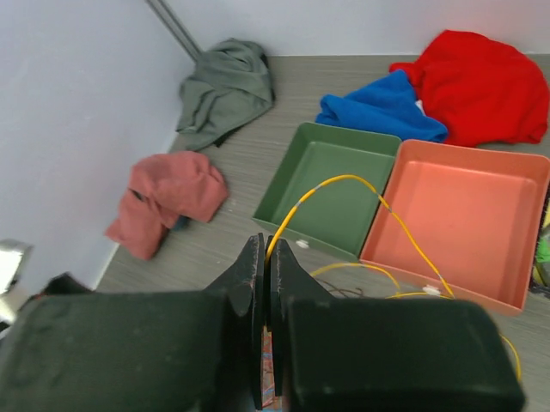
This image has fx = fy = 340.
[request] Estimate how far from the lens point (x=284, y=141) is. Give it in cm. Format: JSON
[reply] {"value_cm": 67}
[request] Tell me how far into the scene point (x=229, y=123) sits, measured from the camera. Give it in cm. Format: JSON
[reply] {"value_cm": 72}
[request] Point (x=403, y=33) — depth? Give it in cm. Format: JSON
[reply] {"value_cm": 59}
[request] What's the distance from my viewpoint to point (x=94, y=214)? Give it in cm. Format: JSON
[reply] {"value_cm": 75}
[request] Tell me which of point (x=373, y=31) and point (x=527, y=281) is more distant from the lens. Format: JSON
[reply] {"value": "point (x=373, y=31)"}
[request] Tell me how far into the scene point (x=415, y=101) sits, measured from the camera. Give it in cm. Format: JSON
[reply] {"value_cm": 52}
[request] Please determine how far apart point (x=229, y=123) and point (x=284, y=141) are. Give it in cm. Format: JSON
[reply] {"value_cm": 14}
